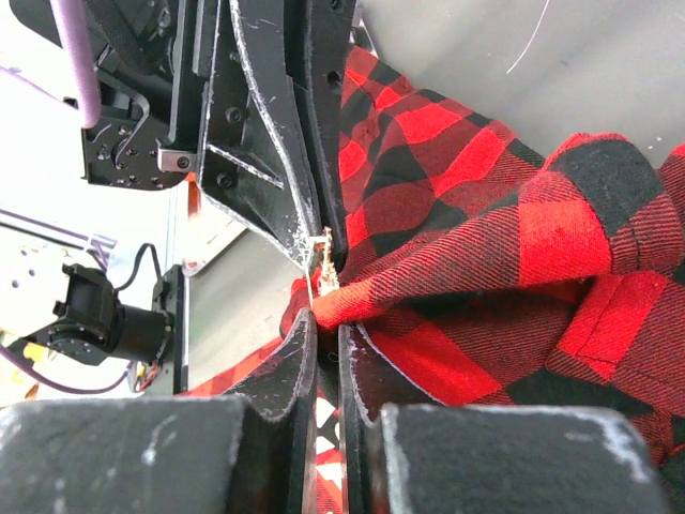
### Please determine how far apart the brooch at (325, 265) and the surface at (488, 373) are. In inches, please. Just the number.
3.7

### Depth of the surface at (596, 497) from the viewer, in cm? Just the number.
3.0

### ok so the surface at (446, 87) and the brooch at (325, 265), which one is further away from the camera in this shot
surface at (446, 87)

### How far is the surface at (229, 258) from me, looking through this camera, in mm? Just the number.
482

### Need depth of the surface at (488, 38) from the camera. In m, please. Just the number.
0.310

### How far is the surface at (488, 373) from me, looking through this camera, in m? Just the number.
0.185

